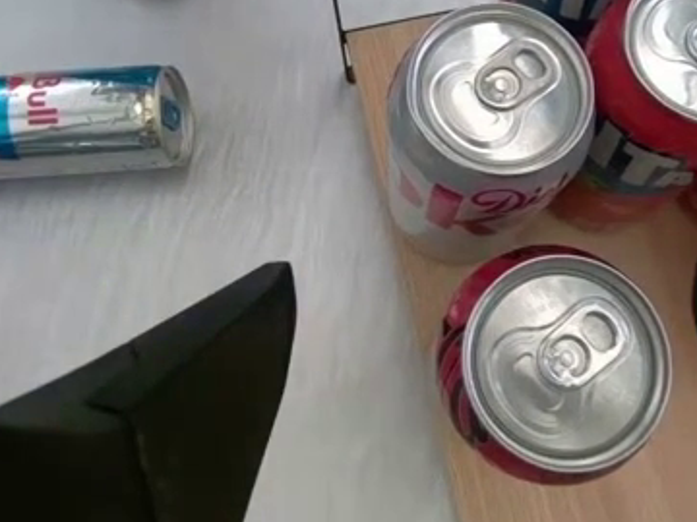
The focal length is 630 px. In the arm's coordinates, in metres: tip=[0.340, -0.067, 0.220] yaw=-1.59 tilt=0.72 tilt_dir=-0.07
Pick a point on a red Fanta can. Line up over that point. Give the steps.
Red Fanta can: at (554, 360)
Spot straight below the gripper: (459, 341)
Error right in the picture ≈ 0.024 m
Error up in the picture ≈ -0.006 m
Picture right, in the arm's axes = (cos(yaw), sin(yaw)) = (cos(-1.59), sin(-1.59)) = (-0.019, -1.000)
Picture up, in the arm's axes = (-sin(yaw), cos(yaw)) = (1.000, -0.019)
Move = error right · picture right + error up · picture up = 0.024 · (-0.019, -1.000) + (-0.006) · (1.000, -0.019) = (-0.006, -0.024) m
Target = tip + move = (0.340, -0.067) + (-0.006, -0.024) = (0.334, -0.091) m
Length of the move = √((-0.006)² + (-0.024)²) = 0.025 m
Lined up to begin with (within 0.02 m)? 0.025 ≥ 0.02, so no
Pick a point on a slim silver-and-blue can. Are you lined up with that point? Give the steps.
Slim silver-and-blue can: at (64, 122)
Spot straight below the gripper: (459, 341)
Error right in the picture ≈ -0.176 m
Error up in the picture ≈ 0.114 m
Picture right, in the arm's axes = (cos(yaw), sin(yaw)) = (cos(-1.59), sin(-1.59)) = (-0.019, -1.000)
Picture up, in the arm's axes = (-sin(yaw), cos(yaw)) = (1.000, -0.019)
Move = error right · picture right + error up · picture up = -0.176 · (-0.019, -1.000) + 0.114 · (1.000, -0.019) = (0.117, 0.174) m
Target = tip + move = (0.340, -0.067) + (0.117, 0.174) = (0.457, 0.107) m
Length of the move = √(0.117² + 0.174²) = 0.210 m
Lined up (within 0.02 m)? 0.210 ≥ 0.02, so no
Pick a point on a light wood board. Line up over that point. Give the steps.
Light wood board: at (688, 493)
Spot straight below the gripper: (459, 341)
Error right in the picture ≈ 0.109 m
Error up in the picture ≈ -0.048 m
Picture right, in the arm's axes = (cos(yaw), sin(yaw)) = (cos(-1.59), sin(-1.59)) = (-0.019, -1.000)
Picture up, in the arm's axes = (-sin(yaw), cos(yaw)) = (1.000, -0.019)
Move = error right · picture right + error up · picture up = 0.109 · (-0.019, -1.000) + (-0.048) · (1.000, -0.019) = (-0.050, -0.108) m
Target = tip + move = (0.340, -0.067) + (-0.050, -0.108) = (0.290, -0.175) m
Length of the move = √((-0.050)² + (-0.108)²) = 0.119 m
Lined up to begin with (within 0.02 m)? 0.119 ≥ 0.02, so no
